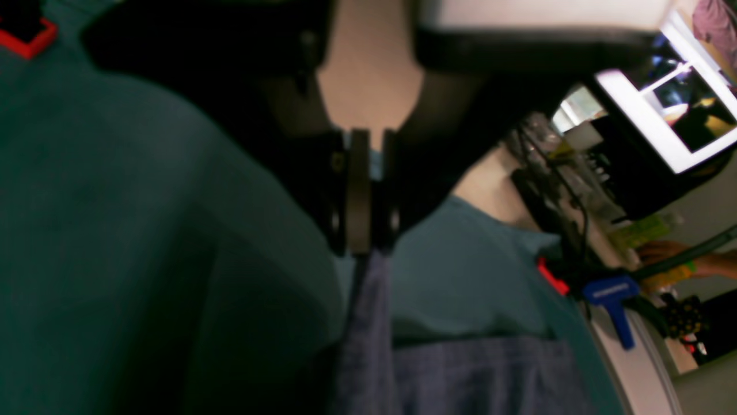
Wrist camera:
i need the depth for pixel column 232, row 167 0.204 meters.
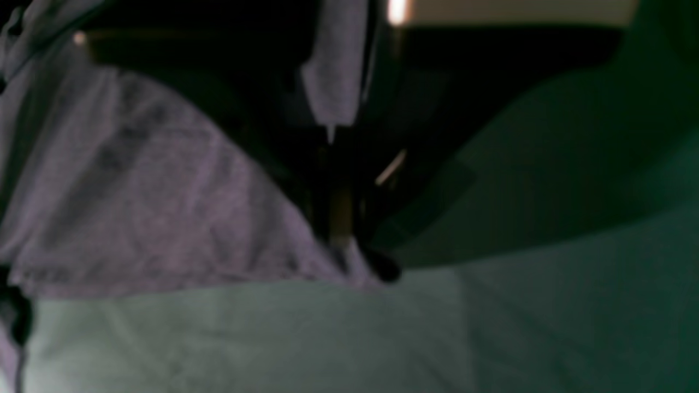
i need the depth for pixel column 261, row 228 0.162 meters.
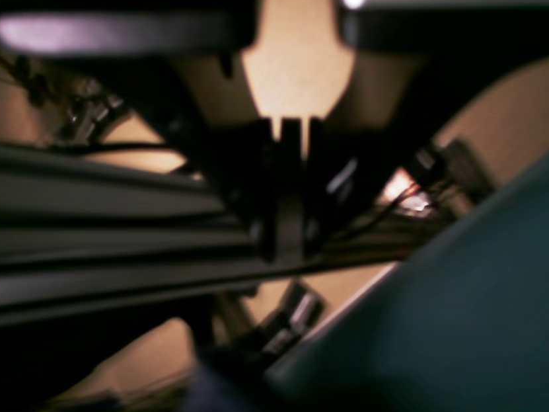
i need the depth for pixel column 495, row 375 0.120 meters.
